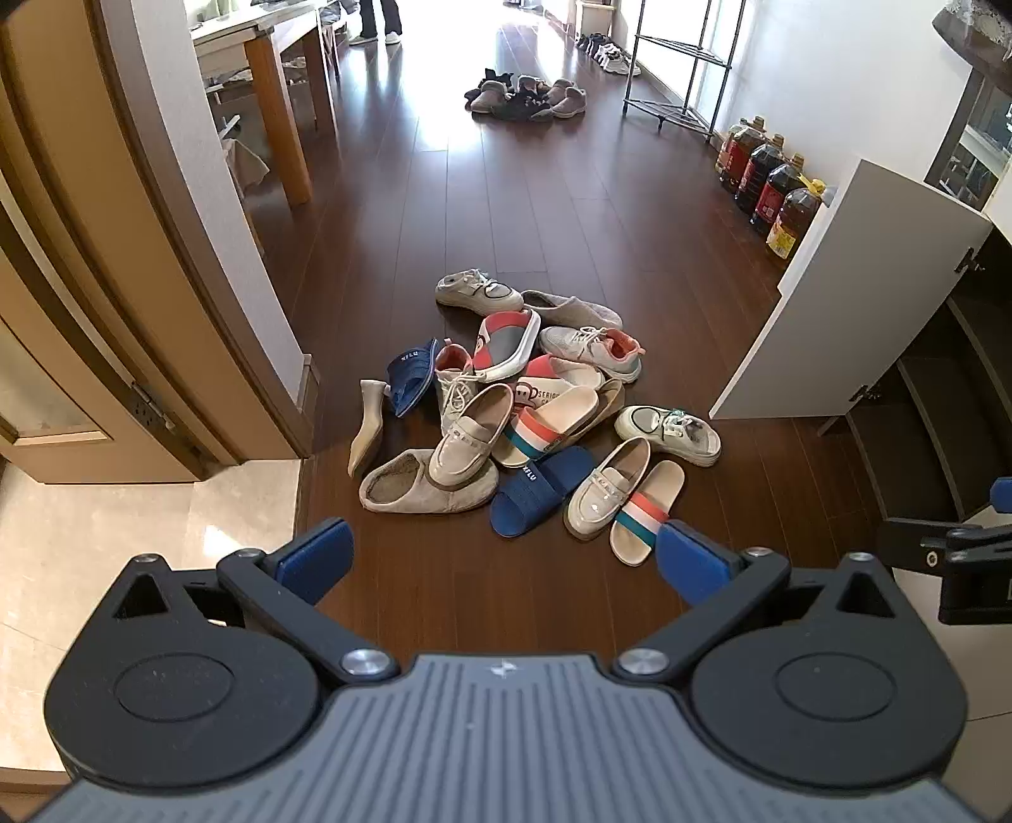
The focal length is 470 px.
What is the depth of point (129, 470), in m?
0.822
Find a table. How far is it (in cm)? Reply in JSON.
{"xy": [272, 76], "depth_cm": 106.2}
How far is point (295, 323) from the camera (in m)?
1.170
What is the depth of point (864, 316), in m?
0.641
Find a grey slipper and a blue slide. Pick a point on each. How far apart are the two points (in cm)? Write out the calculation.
Grey slipper: at (417, 487), depth ≈ 89.2 cm
Blue slide: at (538, 490), depth ≈ 88.8 cm
Offset across the image ≈ 23.3 cm
Depth offset = 89.2 − 88.8 = 0.4 cm
Distance = √(offset across the image² + depth offset²) = √(23.3² + 0.4²) = 23.3 cm
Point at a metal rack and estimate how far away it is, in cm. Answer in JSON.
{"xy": [685, 50], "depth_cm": 158.3}
